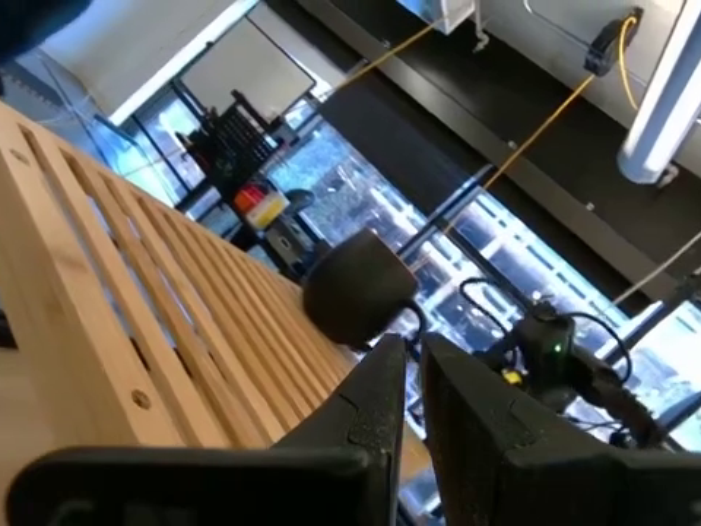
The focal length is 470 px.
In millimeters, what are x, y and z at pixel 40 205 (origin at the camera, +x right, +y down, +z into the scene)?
(-131, -24, 203)

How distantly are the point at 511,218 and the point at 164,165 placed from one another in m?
2.560

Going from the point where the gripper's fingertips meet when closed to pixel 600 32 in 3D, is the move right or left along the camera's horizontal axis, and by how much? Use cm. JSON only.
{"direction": "right", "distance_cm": 144.0}

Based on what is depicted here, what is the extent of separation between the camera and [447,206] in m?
3.324

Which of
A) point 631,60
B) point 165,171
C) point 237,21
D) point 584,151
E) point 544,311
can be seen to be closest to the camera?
point 544,311

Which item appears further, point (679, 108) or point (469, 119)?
point (469, 119)

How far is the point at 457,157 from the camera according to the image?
341.7 cm

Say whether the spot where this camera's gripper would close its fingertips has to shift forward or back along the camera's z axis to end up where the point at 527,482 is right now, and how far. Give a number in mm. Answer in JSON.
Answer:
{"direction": "back", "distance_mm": 58}

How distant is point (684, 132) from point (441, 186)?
153.9cm

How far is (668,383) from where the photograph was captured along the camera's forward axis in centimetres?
284.2

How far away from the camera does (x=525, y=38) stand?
3.294 metres

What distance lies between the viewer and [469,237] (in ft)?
10.748

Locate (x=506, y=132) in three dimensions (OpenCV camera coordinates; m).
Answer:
(1.109, -0.930, 3.335)

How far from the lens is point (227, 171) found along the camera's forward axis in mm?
2514

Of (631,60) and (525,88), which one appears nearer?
(631,60)

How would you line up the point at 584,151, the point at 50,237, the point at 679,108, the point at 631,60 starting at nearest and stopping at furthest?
1. the point at 50,237
2. the point at 679,108
3. the point at 631,60
4. the point at 584,151

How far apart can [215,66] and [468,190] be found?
2.342m

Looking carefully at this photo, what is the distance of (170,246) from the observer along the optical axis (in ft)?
1.017

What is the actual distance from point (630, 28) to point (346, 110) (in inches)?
77.70

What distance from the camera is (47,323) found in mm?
172

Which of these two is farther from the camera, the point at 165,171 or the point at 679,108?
the point at 165,171

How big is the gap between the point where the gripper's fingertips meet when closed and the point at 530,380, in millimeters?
553

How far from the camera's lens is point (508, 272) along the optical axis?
3168 mm

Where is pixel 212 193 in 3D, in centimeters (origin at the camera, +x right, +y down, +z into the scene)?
(-84.2, -42.4, 292.6)

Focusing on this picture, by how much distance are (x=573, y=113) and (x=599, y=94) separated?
201 millimetres

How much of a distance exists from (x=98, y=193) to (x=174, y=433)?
16.6 cm

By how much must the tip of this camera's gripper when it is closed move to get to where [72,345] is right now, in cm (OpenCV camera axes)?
(-11.0, 0.8, 5.6)
